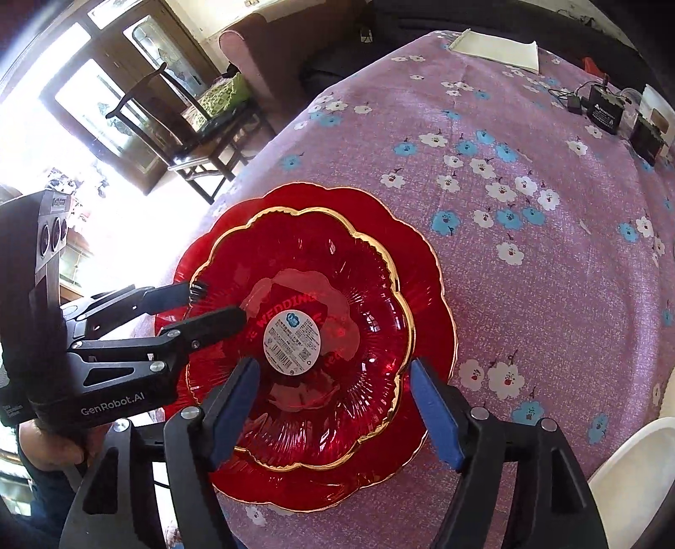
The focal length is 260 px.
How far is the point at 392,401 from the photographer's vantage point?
4.67 inches

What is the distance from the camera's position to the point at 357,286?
153 millimetres

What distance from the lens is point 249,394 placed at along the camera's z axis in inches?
3.80

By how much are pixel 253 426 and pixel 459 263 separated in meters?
0.176

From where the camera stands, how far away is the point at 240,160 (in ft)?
4.965

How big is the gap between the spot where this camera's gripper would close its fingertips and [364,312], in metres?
0.037

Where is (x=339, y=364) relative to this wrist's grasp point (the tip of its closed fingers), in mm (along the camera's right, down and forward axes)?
(3, 8, 26)

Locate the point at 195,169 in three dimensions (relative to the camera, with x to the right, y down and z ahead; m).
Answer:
(-0.716, -0.636, 1.107)

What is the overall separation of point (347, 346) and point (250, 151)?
1.697 metres

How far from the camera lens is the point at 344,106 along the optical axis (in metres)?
0.256

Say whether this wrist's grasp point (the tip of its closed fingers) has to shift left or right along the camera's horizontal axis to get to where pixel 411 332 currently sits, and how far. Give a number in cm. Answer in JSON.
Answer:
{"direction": "right", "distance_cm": 3.6}

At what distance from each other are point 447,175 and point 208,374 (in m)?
0.244

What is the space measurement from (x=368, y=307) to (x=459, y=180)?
0.457 feet

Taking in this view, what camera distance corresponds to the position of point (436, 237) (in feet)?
0.574

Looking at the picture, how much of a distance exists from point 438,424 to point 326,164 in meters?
0.233

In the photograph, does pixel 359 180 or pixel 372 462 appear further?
pixel 359 180

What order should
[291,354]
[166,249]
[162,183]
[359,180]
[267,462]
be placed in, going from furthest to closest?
[162,183] > [166,249] > [359,180] > [291,354] > [267,462]

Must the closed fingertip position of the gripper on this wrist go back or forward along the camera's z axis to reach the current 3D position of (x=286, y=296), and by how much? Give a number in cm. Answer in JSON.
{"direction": "forward", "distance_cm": 4.6}

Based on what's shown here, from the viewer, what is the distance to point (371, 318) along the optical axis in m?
0.147

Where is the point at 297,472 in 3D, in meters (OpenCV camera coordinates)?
(-0.019, 0.096, 0.114)

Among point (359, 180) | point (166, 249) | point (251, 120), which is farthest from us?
point (166, 249)

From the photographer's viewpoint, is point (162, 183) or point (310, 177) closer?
point (310, 177)

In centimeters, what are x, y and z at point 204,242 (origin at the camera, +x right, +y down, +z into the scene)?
(-10.2, -3.9, 18.5)

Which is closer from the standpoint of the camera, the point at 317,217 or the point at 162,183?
the point at 317,217

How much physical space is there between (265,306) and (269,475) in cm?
11.2

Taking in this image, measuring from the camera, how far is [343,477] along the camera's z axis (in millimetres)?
101

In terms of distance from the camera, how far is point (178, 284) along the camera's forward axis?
165 millimetres
